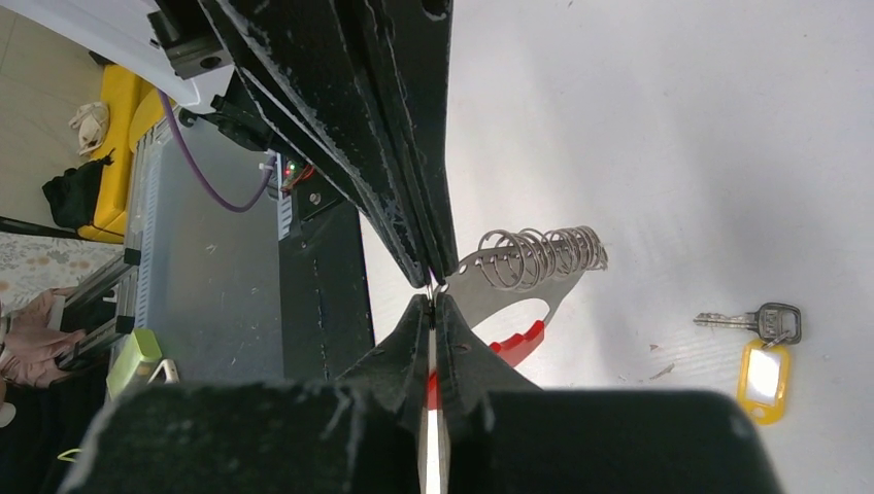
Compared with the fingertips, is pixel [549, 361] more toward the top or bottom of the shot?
bottom

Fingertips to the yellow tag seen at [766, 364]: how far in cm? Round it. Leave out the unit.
22

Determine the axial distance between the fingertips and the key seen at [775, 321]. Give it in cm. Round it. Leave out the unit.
5

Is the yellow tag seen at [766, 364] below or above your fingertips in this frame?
below

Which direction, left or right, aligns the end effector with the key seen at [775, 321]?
right

